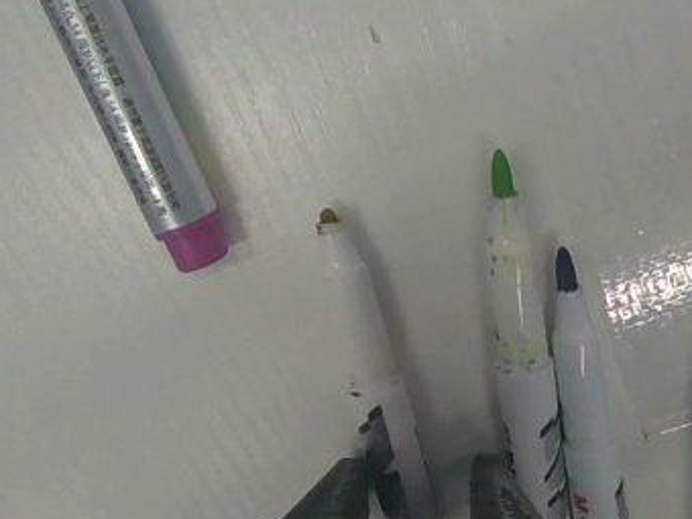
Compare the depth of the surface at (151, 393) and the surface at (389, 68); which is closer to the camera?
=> the surface at (389, 68)
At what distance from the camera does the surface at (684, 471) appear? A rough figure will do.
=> 14 cm
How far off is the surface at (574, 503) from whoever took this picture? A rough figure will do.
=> 14 cm
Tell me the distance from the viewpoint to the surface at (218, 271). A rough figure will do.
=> 14 cm
